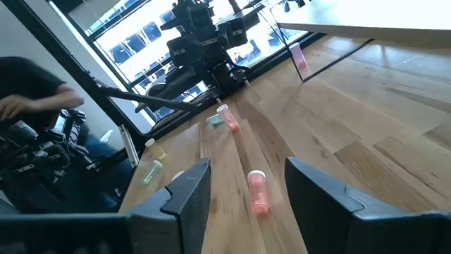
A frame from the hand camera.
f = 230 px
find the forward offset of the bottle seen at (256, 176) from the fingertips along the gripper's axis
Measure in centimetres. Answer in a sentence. The remaining forward travel before the fingers are even with the bottle seen at (256, 176) is 19.4 centimetres.
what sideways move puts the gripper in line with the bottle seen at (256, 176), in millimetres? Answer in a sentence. The side offset from the fingertips to the bottle seen at (256, 176) works out to 27 millimetres to the right.
